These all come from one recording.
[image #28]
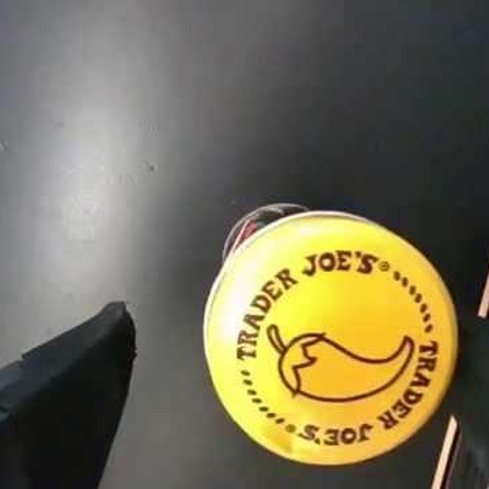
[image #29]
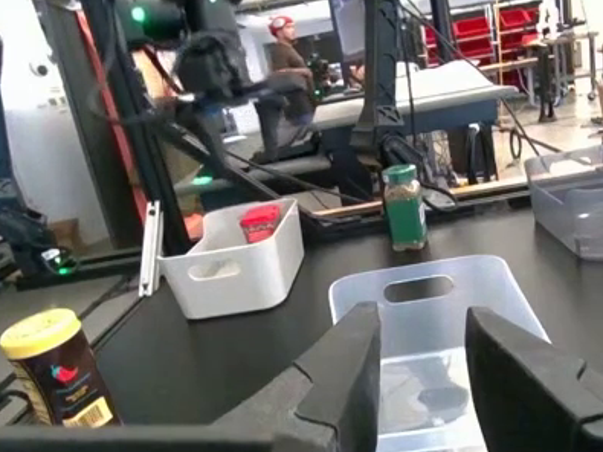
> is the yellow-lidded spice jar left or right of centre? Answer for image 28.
right
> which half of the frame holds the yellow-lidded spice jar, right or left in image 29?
left
